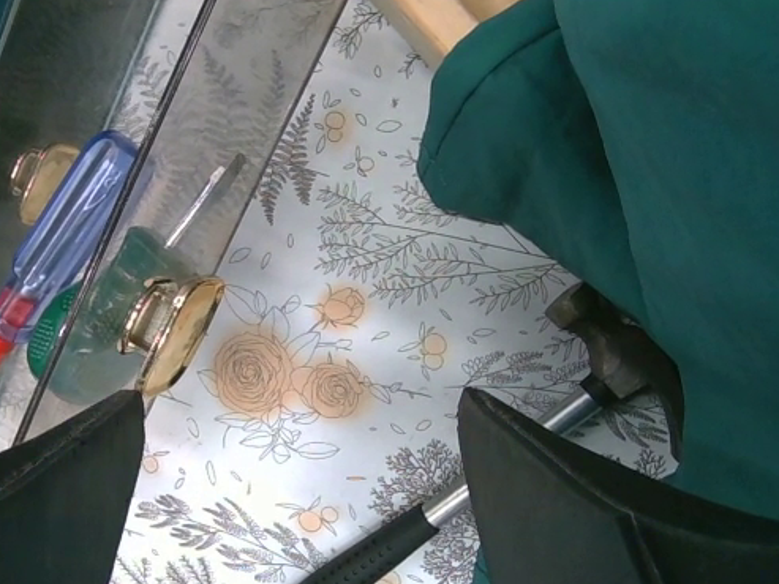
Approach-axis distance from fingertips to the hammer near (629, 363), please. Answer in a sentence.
To be level with the hammer near (629, 363), the gripper must still advance 0.061 metres.

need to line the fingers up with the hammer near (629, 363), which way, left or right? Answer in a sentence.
The hammer near (629, 363) is positioned to the gripper's right.

